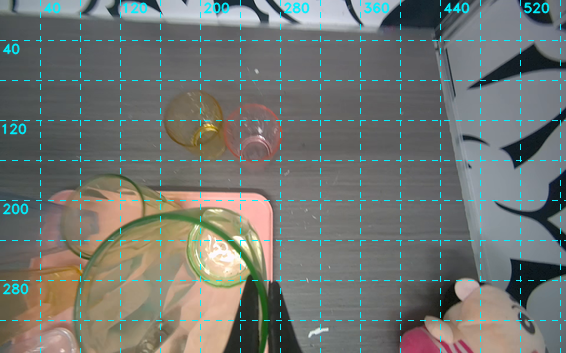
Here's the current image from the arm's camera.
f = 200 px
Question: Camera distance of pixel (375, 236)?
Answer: 34.9 centimetres

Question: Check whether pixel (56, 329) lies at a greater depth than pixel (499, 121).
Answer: no

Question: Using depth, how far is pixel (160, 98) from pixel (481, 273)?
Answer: 65.7 centimetres

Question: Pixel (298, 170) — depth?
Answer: 37.1 centimetres

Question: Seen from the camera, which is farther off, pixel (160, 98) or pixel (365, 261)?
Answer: pixel (160, 98)

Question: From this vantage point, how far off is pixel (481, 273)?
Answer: 34.0 centimetres

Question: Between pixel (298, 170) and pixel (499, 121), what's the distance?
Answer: 39.0 centimetres

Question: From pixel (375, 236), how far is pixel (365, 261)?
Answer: 4.6 centimetres

